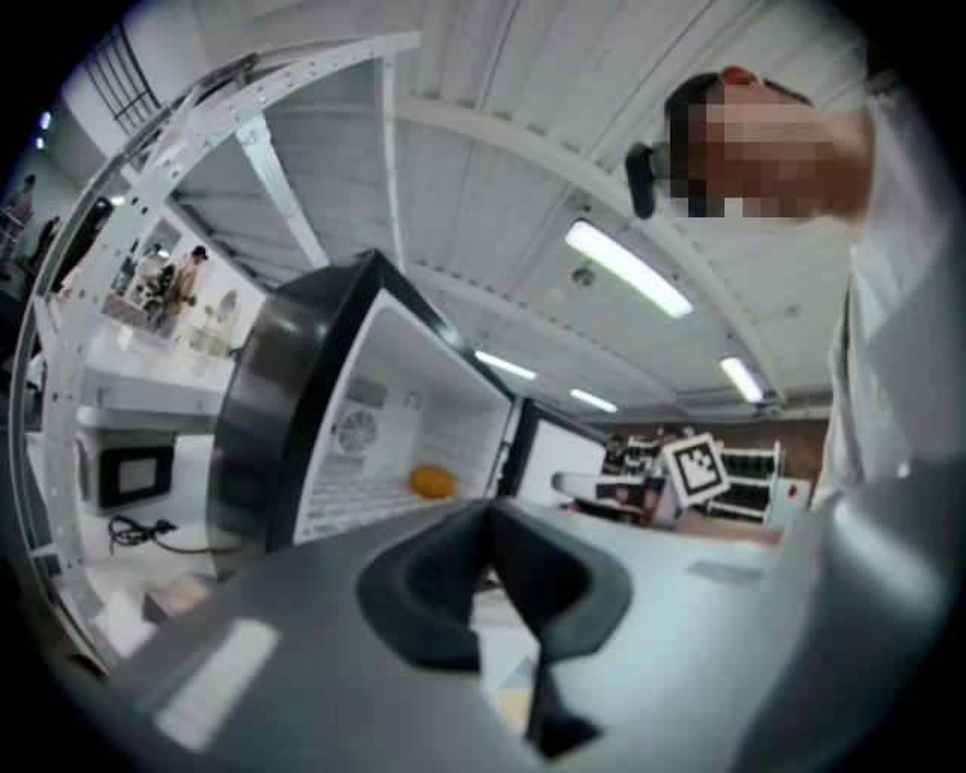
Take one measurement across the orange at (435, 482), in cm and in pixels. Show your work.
Real size ≈ 9.1 cm
Edge pixels: (409, 482), (456, 482)
Size in the image = 456 - 409 = 47 px
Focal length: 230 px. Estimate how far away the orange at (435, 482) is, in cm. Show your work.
Distance from the camera = focal length * real size / size in the image = 230 * 9.1 / 47 = 44.5 cm
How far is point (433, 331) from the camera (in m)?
0.230
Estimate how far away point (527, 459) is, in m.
0.469
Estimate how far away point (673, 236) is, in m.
1.163
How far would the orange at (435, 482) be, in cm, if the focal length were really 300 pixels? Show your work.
Distance from the camera = focal length * real size / size in the image = 300 * 9.1 / 47 = 58.1 cm
